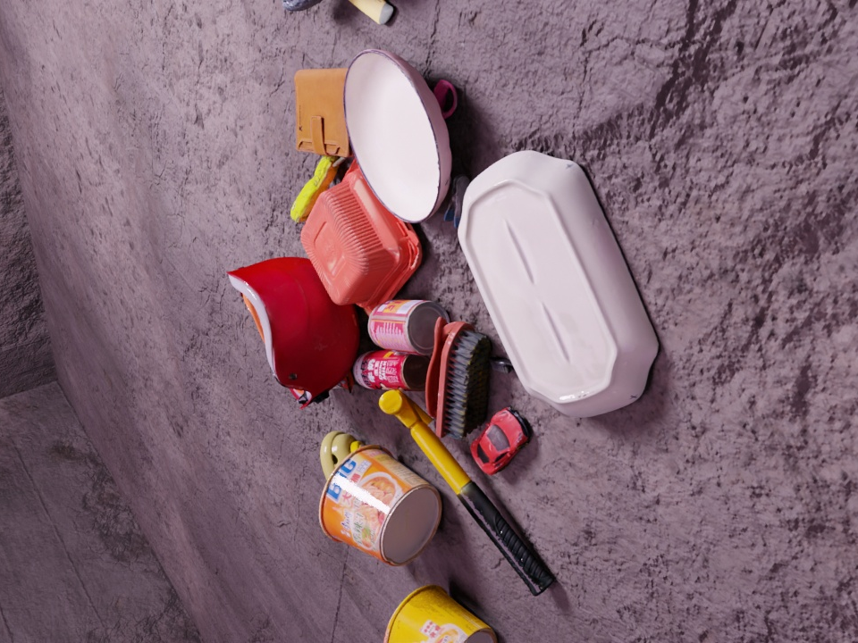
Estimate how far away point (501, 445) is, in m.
0.947
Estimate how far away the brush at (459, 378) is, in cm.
96.4
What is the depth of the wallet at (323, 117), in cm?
104.1
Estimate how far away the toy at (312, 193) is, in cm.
107.9
